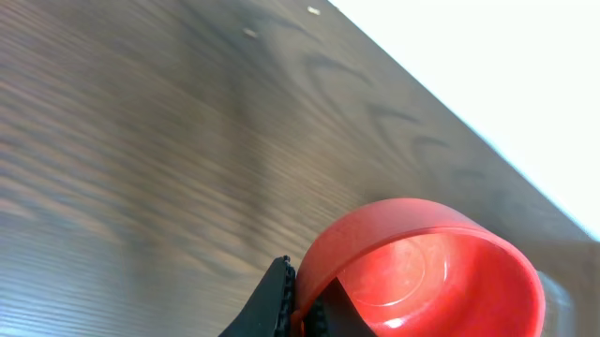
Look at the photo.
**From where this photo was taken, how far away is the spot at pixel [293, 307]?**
0.075 m.

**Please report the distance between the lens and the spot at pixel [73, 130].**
0.229 m.

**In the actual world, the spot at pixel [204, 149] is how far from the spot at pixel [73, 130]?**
0.099 m.

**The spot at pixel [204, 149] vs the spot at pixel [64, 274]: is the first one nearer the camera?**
Nope.

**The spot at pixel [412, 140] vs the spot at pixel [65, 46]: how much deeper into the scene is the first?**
0.218 m.

